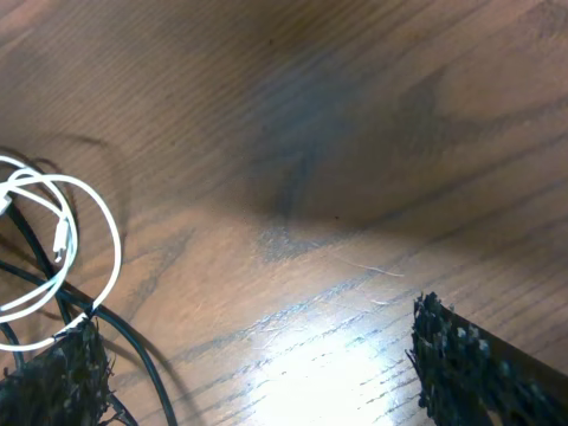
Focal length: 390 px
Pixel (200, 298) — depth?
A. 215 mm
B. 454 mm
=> A.
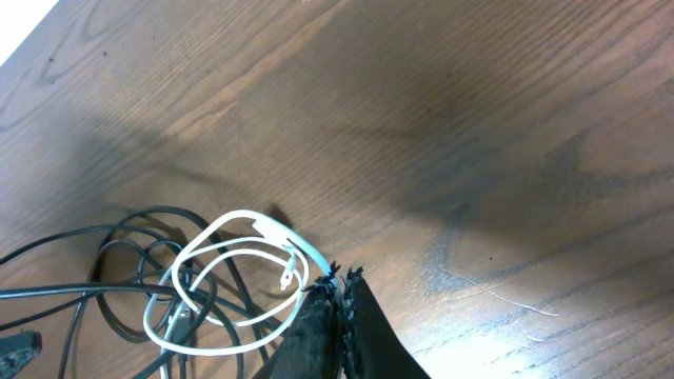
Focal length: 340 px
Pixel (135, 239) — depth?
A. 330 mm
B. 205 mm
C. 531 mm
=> A.
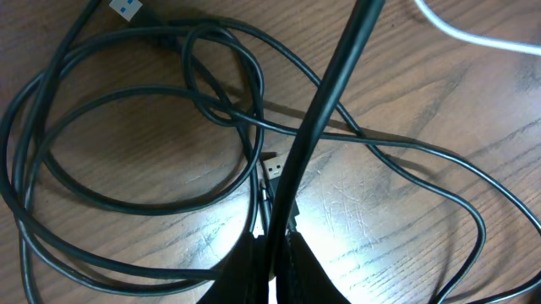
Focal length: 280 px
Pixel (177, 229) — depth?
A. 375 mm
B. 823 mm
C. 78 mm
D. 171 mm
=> D.
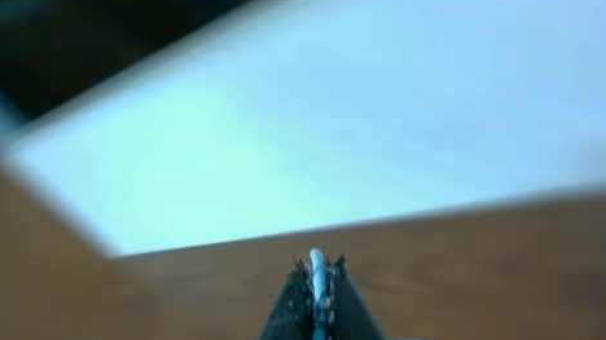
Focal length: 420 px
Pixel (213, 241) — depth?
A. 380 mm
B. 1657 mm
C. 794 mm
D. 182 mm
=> C.
